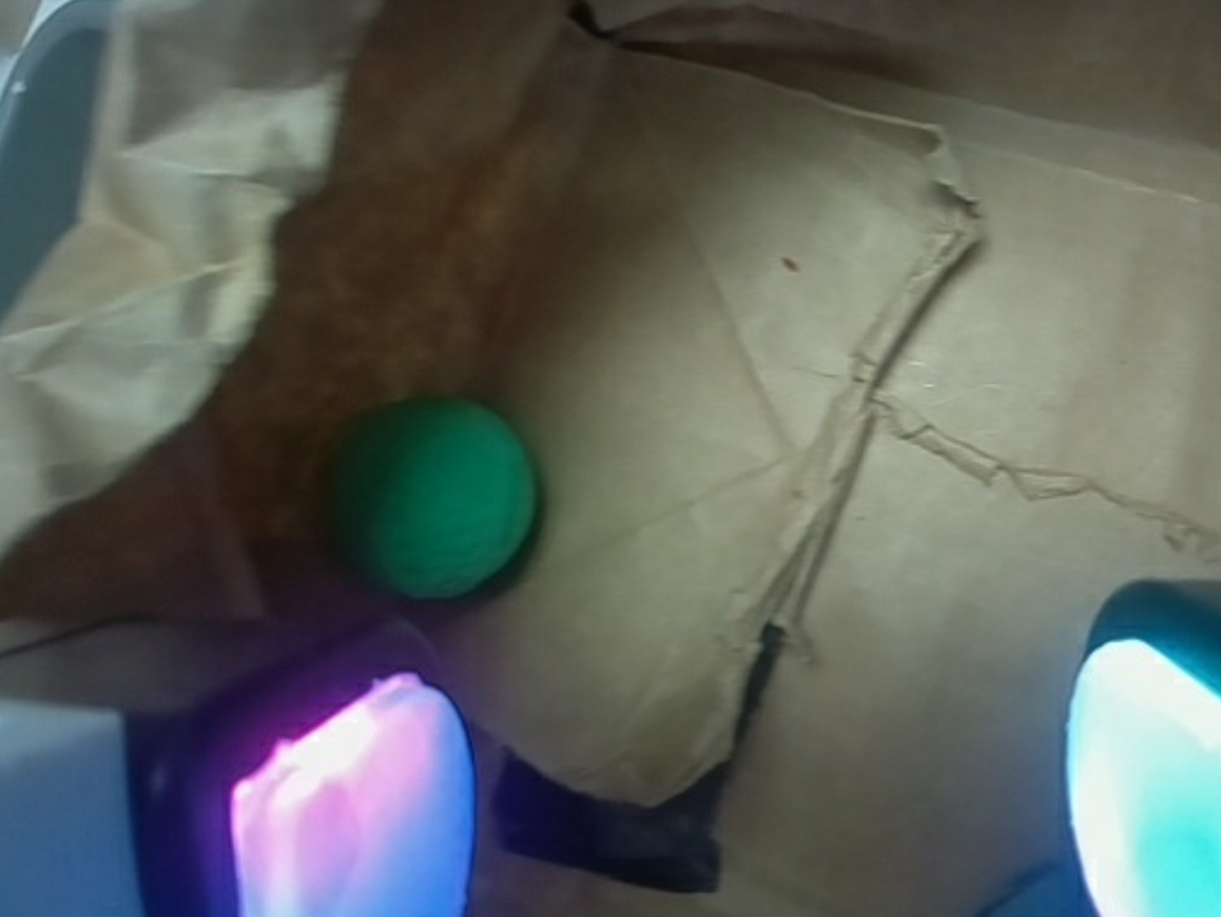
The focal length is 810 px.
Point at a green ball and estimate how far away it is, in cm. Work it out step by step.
Pixel: (434, 475)
Opposite edges: (334, 498), (536, 498)
Span in pixels = 536 - 334 = 202 px
True span ≈ 3.8 cm
Distance = focal length × true span / span in pixels = 810 × 3.8 / 202 = 15.2 cm
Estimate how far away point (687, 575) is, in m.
0.163
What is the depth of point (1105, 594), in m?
0.145
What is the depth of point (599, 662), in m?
0.164
